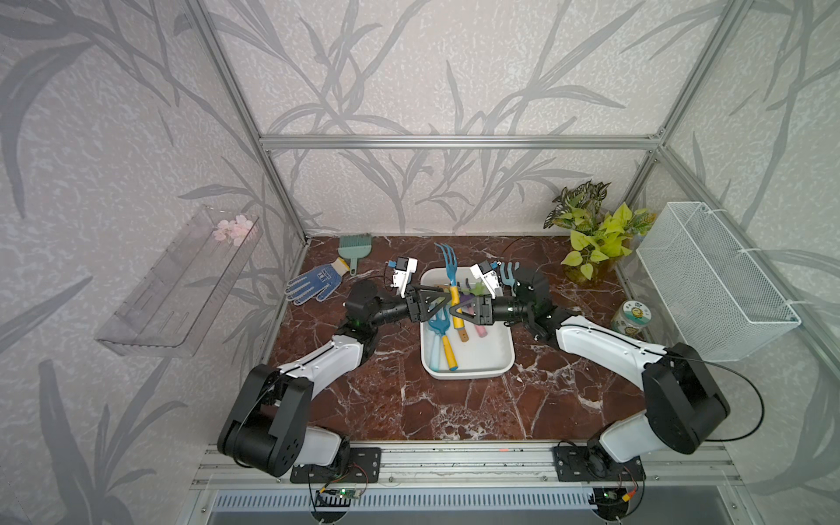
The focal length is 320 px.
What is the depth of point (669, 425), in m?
0.451
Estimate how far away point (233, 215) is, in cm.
77.5
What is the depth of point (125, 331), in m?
0.580
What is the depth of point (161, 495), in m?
0.656
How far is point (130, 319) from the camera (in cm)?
58.6
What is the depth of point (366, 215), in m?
1.209
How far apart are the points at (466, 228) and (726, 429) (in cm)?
92.8
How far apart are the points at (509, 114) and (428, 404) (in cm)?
83.2
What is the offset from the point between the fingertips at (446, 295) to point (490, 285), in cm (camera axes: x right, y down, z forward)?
10.0, -2.6, -2.2
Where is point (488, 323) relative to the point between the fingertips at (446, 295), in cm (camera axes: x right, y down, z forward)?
8.9, 5.3, -6.8
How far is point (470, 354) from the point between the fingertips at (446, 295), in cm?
25.8
